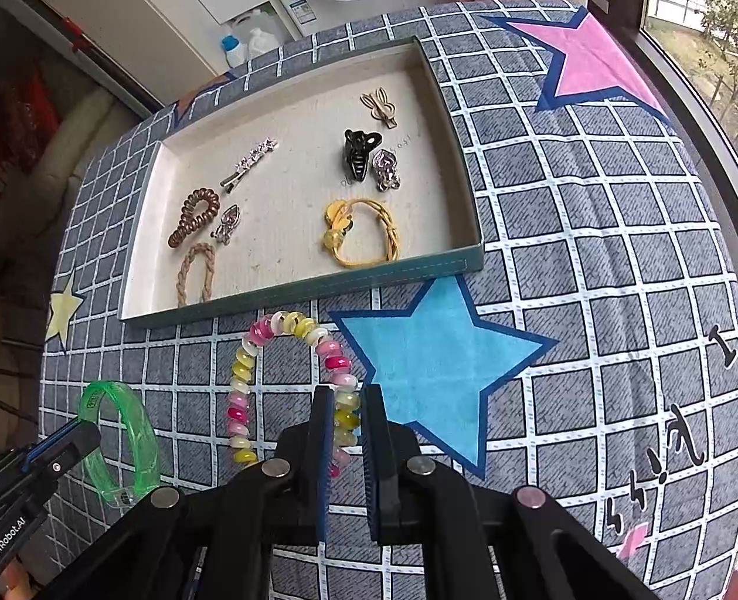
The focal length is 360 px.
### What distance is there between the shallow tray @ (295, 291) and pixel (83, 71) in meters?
Somewhere around 1.43 m.

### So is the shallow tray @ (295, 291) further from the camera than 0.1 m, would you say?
yes

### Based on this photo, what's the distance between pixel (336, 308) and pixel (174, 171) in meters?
Approximately 0.26 m.

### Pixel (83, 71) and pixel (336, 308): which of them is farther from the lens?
Pixel (83, 71) sits farther back.

